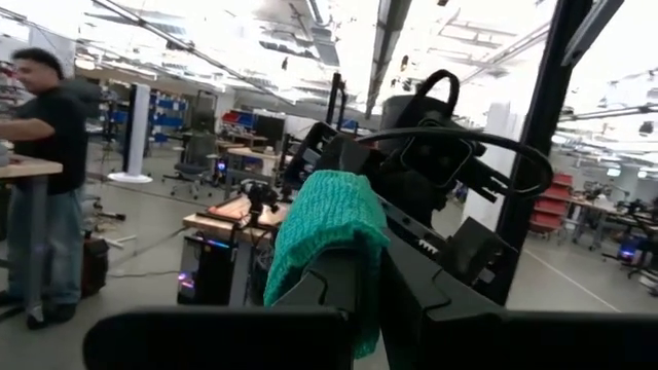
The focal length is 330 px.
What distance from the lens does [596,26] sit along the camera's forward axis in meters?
0.409

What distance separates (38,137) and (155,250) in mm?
1722

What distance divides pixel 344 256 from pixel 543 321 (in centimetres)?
5.1

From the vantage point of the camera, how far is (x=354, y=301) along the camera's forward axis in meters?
0.061

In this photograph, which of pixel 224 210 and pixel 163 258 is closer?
pixel 224 210

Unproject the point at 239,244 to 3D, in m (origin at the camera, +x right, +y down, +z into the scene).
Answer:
(-0.582, 0.356, 2.104)

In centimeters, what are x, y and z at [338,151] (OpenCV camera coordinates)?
(0.5, -2.6, 24.0)

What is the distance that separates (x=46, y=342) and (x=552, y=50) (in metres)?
2.515

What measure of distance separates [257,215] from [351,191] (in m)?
2.080

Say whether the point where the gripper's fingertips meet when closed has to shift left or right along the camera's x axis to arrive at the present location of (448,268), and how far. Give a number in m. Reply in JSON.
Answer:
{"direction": "right", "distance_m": 0.071}

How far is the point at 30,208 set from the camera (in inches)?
67.30

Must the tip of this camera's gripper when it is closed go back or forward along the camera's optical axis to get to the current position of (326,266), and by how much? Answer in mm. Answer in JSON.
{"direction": "back", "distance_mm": 33}

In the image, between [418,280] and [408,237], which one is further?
[408,237]

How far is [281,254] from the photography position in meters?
0.087

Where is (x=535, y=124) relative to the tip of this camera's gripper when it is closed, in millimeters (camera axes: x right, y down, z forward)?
(276, -107, 355)

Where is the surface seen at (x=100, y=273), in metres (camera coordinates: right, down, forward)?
(-1.628, 0.608, 2.325)

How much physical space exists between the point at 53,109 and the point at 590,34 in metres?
2.169

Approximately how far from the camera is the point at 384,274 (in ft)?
0.266

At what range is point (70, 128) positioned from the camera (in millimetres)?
1738

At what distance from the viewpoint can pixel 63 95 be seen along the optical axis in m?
1.720

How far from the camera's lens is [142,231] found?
346.2 centimetres

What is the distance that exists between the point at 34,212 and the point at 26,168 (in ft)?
1.004

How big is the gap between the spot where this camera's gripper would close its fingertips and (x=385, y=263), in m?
0.028

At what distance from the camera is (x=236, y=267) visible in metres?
2.154

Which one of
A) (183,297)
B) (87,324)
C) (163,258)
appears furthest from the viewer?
(163,258)

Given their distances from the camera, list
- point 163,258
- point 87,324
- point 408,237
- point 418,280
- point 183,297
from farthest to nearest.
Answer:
1. point 163,258
2. point 183,297
3. point 87,324
4. point 408,237
5. point 418,280

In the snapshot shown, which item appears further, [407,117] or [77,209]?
[77,209]
